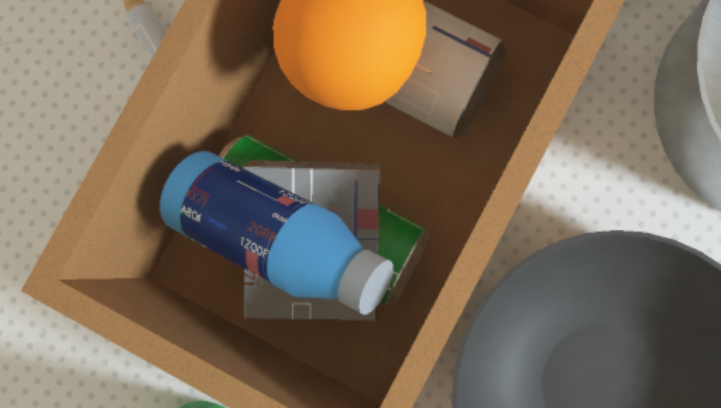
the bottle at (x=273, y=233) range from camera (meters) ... 0.381
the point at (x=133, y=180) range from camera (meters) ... 0.413
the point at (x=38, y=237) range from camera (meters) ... 0.521
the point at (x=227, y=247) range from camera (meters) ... 0.396
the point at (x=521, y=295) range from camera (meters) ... 0.457
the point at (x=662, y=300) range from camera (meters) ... 0.458
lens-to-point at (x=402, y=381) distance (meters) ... 0.366
